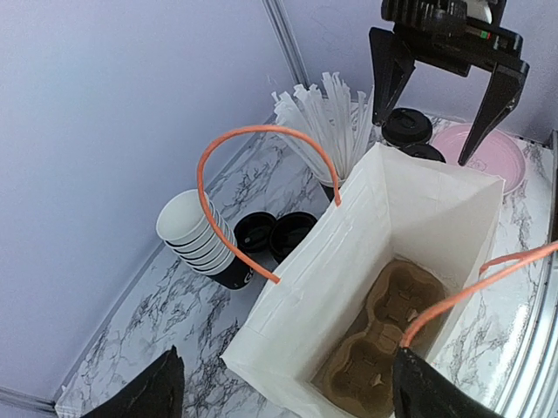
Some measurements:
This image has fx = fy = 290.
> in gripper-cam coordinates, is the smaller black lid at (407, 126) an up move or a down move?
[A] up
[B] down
A
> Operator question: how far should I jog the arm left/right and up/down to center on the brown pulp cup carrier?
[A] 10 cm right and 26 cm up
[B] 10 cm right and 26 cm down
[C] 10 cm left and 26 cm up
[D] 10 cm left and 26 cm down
B
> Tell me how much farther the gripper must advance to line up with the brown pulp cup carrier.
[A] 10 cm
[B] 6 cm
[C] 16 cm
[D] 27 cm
C
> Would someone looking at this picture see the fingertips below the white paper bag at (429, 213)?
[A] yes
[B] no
A
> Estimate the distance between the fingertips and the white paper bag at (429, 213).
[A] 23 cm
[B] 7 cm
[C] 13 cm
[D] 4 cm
A
